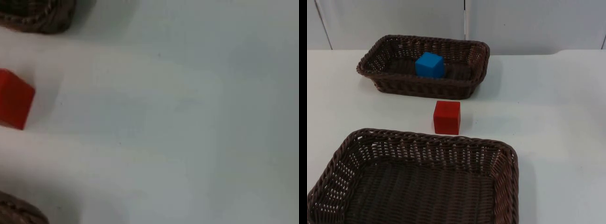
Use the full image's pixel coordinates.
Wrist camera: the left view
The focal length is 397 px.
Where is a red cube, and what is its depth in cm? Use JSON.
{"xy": [13, 97], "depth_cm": 42.1}
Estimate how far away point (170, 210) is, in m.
0.401
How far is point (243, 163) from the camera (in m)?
0.402
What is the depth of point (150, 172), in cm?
41.3
